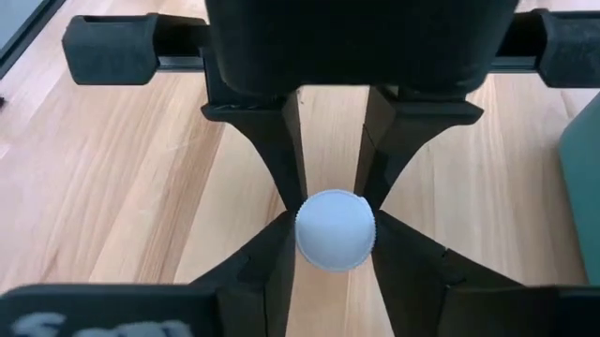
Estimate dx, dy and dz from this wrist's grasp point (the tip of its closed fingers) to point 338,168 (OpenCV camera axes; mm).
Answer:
(13, -20, 83)

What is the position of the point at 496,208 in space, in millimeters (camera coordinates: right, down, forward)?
(116, 23, 179)

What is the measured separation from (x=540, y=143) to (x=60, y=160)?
12.50 inches

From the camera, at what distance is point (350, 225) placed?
0.312 feet

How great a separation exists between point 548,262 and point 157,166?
0.778 ft

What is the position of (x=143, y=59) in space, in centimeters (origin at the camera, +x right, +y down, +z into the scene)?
(-4.8, -3.4, 9.2)

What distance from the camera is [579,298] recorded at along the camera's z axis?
3.4 cm

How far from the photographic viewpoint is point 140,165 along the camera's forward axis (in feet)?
0.642

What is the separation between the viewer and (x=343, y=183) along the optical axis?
18.8cm

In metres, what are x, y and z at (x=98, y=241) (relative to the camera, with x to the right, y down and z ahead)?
(-0.117, 0.042, 0.173)

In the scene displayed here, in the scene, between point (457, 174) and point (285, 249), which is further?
point (457, 174)

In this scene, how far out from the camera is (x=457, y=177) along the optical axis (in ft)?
0.618

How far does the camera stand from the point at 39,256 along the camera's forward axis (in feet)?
0.558

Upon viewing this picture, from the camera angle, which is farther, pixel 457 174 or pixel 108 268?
pixel 457 174

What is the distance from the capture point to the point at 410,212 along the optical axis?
0.178 m

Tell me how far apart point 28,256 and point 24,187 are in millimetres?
47

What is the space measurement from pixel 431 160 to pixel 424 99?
0.103 meters

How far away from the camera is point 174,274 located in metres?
0.164

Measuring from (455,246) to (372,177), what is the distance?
8.4 cm

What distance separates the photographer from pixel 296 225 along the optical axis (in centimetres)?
9.6

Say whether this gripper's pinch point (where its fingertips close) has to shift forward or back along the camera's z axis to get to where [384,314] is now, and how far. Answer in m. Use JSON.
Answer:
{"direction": "forward", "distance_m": 0.045}

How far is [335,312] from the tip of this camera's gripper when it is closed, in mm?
72

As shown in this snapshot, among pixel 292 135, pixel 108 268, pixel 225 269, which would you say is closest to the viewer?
pixel 225 269

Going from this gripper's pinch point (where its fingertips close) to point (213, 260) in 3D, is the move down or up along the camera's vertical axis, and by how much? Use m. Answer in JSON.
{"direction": "down", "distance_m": 0.032}

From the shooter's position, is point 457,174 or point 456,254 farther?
point 457,174

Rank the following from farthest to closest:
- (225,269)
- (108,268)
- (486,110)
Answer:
(486,110) > (108,268) > (225,269)

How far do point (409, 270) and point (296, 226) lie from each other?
3.7 centimetres
